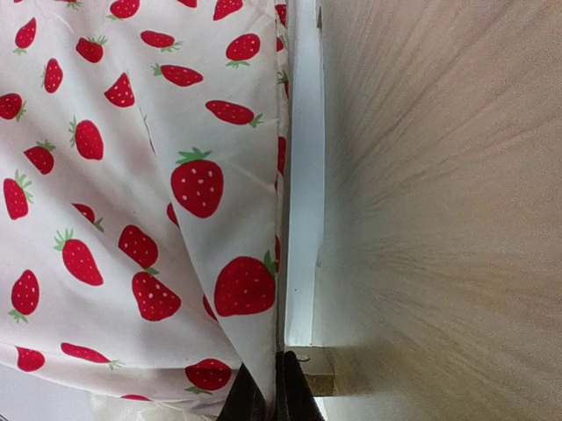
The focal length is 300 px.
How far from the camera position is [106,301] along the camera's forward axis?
126 millimetres

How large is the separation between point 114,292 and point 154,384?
0.05m

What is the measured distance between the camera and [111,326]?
0.12 meters

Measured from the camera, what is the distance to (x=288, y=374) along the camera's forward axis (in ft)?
0.25

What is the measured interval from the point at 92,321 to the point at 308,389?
4.52 inches

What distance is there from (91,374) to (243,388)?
107 millimetres

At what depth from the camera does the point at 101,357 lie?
122mm

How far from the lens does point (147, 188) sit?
144 mm

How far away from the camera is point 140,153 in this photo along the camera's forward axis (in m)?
0.15

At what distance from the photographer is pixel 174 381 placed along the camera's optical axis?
0.12 meters

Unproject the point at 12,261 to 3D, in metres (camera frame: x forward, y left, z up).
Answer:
(0.125, 0.149, -0.029)

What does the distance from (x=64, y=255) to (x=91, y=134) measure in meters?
0.07

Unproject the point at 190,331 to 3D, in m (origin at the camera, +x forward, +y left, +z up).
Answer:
(0.125, 0.038, -0.054)

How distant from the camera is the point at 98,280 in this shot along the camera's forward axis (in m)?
0.13
